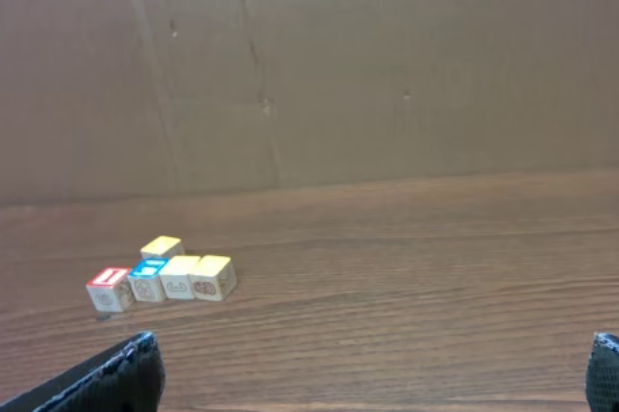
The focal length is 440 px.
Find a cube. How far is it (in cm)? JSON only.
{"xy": [109, 290], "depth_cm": 40.6}
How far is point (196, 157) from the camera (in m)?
0.64
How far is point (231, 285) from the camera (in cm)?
42.8
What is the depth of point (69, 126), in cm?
62.4
